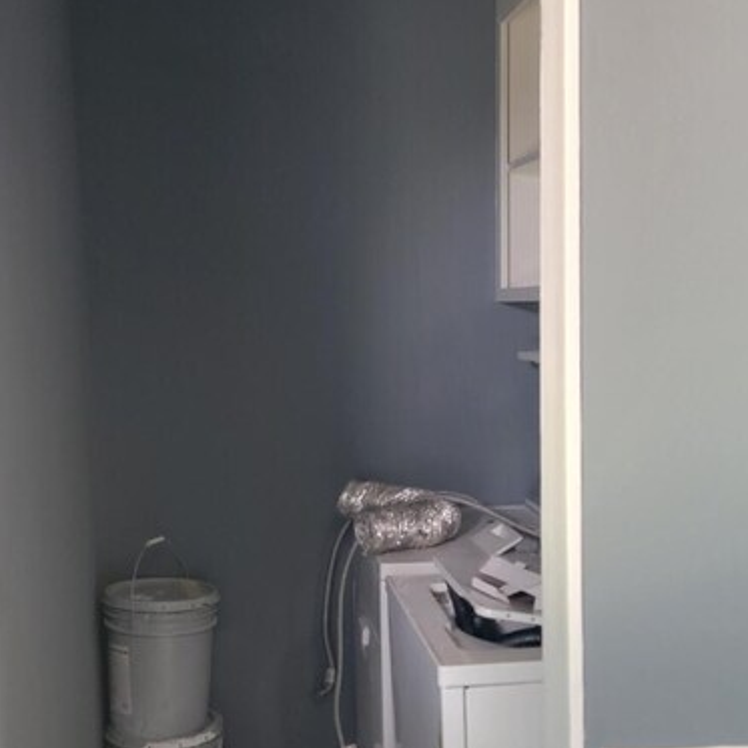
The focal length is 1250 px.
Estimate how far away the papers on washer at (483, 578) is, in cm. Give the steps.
Edge pixels: (439, 572), (541, 572)
True size ≈ 20.8 cm
Size in the image = 541 - 439 = 102 px
Depth = focal length × true size / size in the image = 1250 × 20.8 / 102 = 254.9 cm
